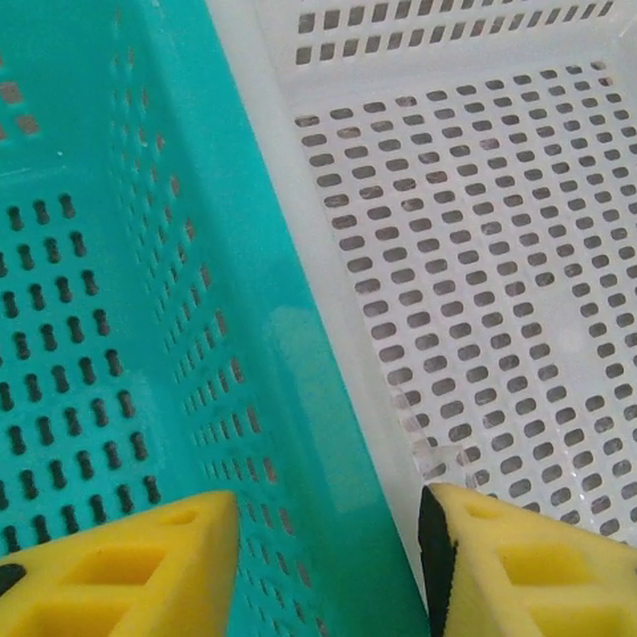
Prompt: To bring the teal basket located at 117,352 to the white perforated plastic basket located at 511,179, should the robot move it toward the left or the right side of the image?
Response: Right

Prompt: In the camera frame, which vertical direction should the end effector take to move toward the white perforated plastic basket located at 511,179: up or down?
Response: Up

Prompt: In image coordinates, must the white perforated plastic basket located at 511,179 move up or down to reach the teal basket located at 117,352?
Response: Down

